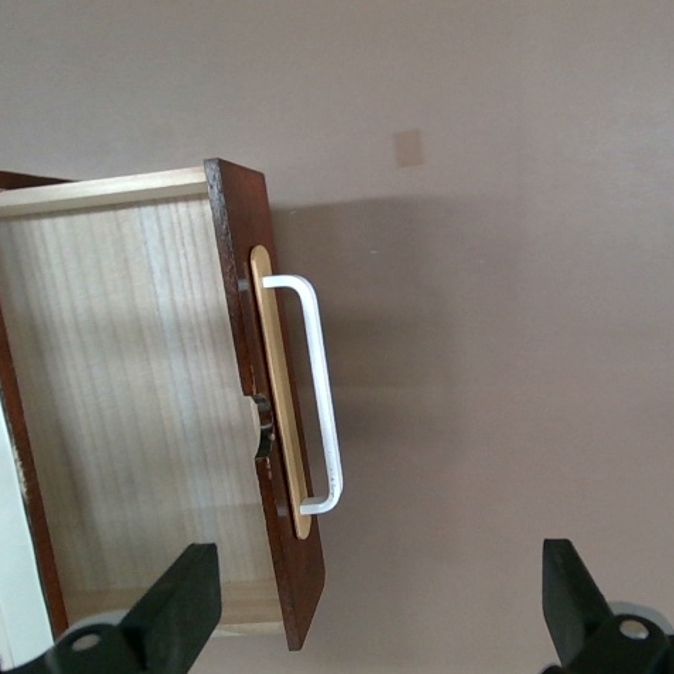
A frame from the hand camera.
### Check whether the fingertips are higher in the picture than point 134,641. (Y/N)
Y

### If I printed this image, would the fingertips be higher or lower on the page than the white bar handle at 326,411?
lower

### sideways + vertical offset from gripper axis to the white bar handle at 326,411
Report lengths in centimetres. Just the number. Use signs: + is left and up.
[4.7, -2.3]

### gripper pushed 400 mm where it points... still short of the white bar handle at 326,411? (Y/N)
N

